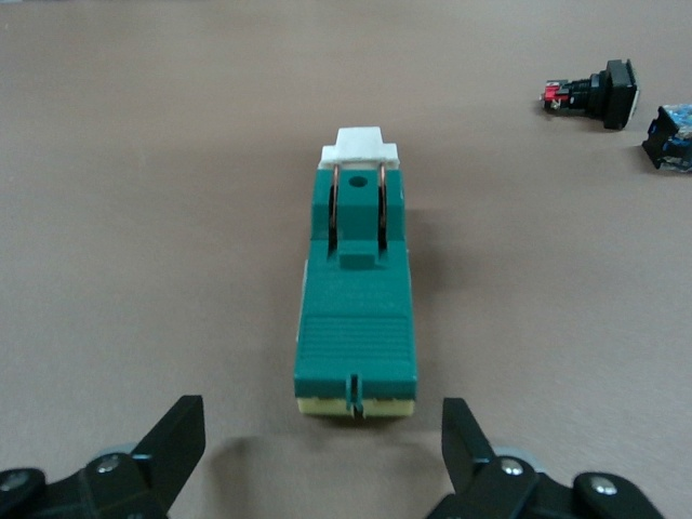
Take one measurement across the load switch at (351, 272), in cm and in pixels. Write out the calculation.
Real size ~ 4.4 cm
Edges: (304, 272), (410, 272)
Size in pixels = 410 - 304 = 106 px
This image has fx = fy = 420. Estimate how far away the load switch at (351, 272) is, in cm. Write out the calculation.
Distance from the camera = focal length * real size / size in pixels = 420 * 4.4 / 106 = 17.4 cm
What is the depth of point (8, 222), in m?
0.252
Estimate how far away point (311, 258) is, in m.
0.181
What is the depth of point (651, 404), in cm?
16.4
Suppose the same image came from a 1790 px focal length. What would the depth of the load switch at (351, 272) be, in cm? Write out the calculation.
Distance from the camera = focal length * real size / size in pixels = 1790 * 4.4 / 106 = 74.3 cm
